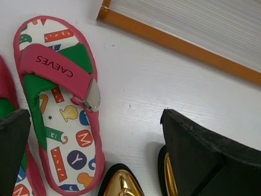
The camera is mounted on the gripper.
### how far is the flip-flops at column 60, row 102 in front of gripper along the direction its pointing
4.4 inches

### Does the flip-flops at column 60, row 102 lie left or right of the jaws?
Left

